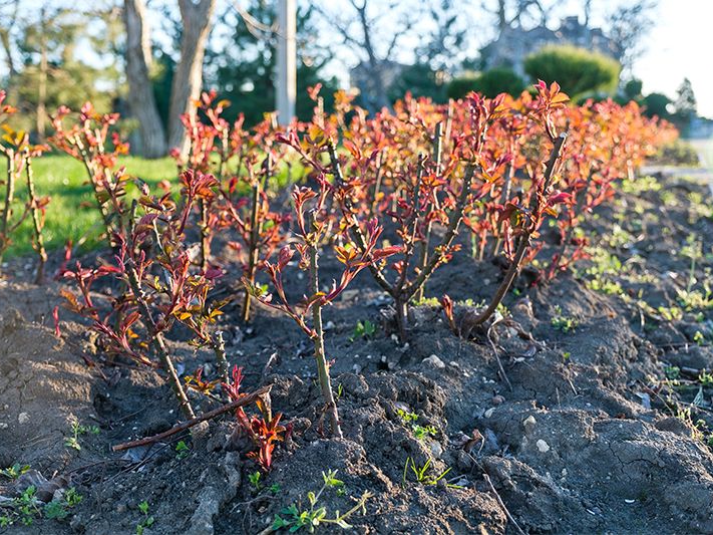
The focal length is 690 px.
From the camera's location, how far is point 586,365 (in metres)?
3.18

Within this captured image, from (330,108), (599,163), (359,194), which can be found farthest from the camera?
(330,108)

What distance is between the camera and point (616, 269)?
522 cm

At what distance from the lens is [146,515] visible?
81.8 inches

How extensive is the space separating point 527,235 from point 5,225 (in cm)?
284

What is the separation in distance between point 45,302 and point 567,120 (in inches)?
154

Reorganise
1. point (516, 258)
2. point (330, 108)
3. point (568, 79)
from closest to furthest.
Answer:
point (516, 258), point (568, 79), point (330, 108)

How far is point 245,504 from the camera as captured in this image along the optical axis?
6.77 ft

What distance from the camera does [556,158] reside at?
2.75 m

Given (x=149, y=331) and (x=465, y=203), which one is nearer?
(x=149, y=331)

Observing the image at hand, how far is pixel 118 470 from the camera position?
238cm

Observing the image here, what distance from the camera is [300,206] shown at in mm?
2157

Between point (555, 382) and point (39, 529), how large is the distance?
6.83 ft

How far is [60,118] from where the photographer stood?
3.93 meters

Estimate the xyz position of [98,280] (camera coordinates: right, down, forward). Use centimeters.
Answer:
(-167, 8, 448)

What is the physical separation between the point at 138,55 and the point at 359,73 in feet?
77.2

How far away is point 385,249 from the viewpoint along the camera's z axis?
223 cm

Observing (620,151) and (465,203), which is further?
(620,151)

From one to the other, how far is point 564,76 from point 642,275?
1225 centimetres

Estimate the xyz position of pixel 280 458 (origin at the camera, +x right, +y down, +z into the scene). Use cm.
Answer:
(-24, 61, 220)

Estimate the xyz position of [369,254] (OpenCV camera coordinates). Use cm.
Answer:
(4, -4, 224)

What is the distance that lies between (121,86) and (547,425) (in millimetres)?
21475

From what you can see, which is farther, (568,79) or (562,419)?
(568,79)
